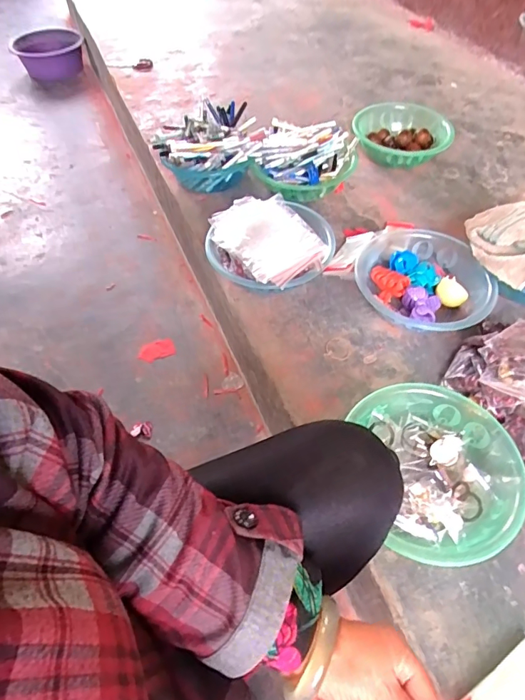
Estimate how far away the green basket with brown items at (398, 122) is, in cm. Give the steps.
Endpoints: (352, 131), (454, 131)
True size ≈ 25.3 cm
Size in the image = 454 - 352 = 102 px
Focal length ≈ 450 px
Distance = focal length * true size / size in the image = 450 * 25.3 / 102 = 111.6 cm
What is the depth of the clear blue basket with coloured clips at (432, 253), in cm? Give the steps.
Endpoints: (354, 280), (496, 280)
True size ≈ 25.7 cm
Size in the image = 496 - 354 = 142 px
Distance = focal length * true size / size in the image = 450 * 25.7 / 142 = 81.4 cm
